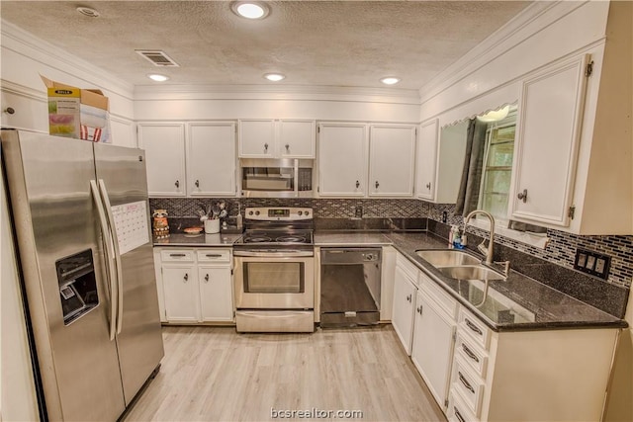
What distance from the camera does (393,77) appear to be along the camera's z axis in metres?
2.58

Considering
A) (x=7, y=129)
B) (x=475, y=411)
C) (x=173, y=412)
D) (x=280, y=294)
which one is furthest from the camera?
(x=280, y=294)

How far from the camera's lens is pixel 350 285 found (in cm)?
280

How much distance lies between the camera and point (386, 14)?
1559 mm

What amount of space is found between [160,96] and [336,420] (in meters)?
3.31

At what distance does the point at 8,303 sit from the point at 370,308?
2.58 meters

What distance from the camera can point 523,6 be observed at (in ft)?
4.85

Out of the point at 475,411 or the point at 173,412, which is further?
the point at 173,412

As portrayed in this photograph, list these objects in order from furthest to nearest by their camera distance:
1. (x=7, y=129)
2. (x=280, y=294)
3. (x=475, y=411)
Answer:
1. (x=280, y=294)
2. (x=475, y=411)
3. (x=7, y=129)

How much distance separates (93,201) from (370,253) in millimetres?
2195

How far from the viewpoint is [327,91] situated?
2906mm

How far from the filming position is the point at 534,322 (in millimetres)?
1278

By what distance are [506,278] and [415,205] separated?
161cm

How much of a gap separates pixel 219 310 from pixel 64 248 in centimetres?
172

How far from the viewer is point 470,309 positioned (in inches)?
56.9

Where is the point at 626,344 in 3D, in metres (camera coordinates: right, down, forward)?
(1.44, 0.62, 1.29)

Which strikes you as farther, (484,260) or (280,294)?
(280,294)

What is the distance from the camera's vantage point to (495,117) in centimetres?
220

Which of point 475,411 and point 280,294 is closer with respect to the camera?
point 475,411

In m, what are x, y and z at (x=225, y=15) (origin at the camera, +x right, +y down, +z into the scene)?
(-0.52, -1.12, 1.58)

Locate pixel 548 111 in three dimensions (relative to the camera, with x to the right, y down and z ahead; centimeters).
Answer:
(115, -50, 138)

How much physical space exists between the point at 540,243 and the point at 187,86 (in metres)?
3.33

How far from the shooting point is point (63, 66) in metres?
2.14
